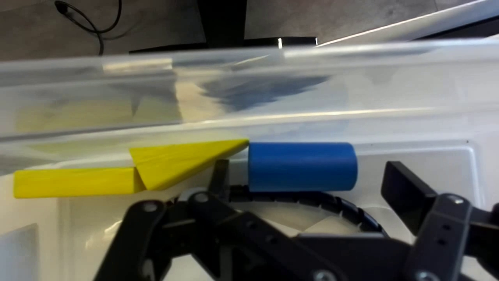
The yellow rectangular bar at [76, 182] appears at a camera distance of 0.149 m.
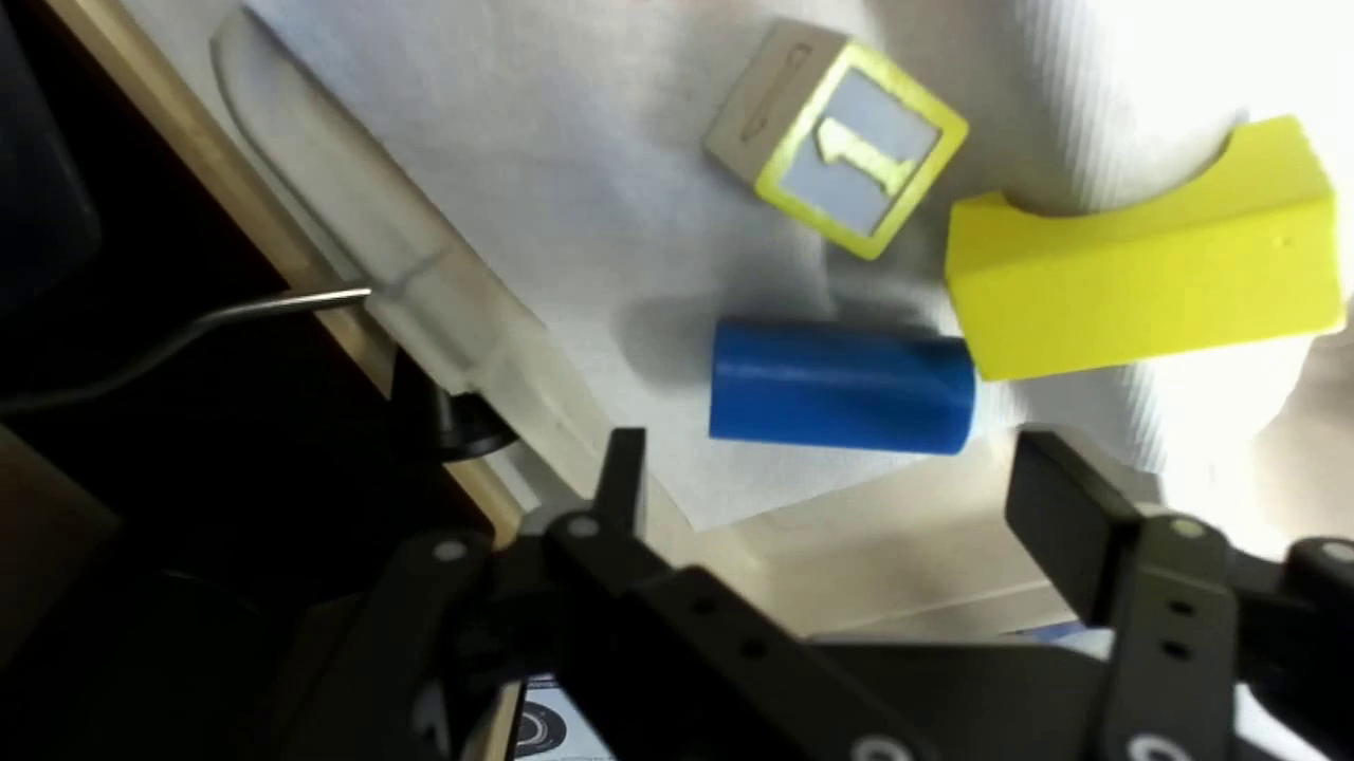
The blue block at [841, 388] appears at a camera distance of 0.182 m.
